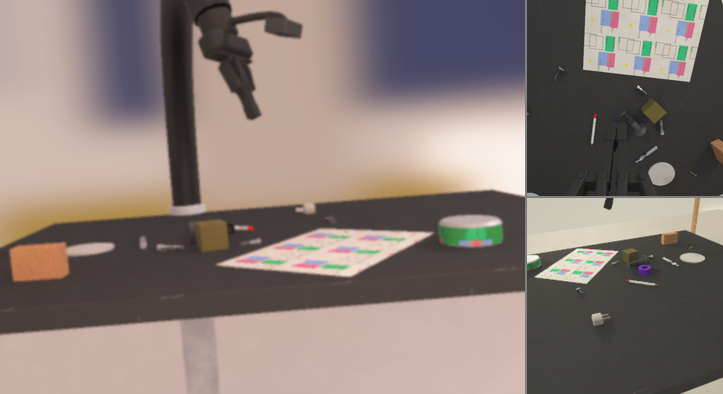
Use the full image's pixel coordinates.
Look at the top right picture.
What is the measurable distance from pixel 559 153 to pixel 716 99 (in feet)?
1.655

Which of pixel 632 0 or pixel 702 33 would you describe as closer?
pixel 632 0

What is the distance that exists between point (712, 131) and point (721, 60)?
0.702 feet

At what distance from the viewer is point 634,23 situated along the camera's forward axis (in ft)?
0.985

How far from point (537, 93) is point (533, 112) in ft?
0.190

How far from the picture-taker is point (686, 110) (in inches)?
14.19

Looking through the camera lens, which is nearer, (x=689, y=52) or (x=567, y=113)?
(x=689, y=52)

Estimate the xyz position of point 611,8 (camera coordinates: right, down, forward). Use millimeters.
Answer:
(-32, -218, 290)

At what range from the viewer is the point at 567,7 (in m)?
0.285

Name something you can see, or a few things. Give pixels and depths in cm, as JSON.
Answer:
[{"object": "bolt", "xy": [641, 89], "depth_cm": 33.2}, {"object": "pen", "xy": [593, 129], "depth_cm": 35.2}, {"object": "block", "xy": [653, 110], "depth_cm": 30.9}]

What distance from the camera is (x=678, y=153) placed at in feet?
1.288

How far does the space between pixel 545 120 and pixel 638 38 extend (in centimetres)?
35.0

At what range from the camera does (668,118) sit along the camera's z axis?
1.193ft

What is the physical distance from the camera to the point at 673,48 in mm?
319

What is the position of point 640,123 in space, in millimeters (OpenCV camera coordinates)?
(45, 77, 362)

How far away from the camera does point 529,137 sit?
0.355 meters

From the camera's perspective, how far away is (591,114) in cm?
34.8
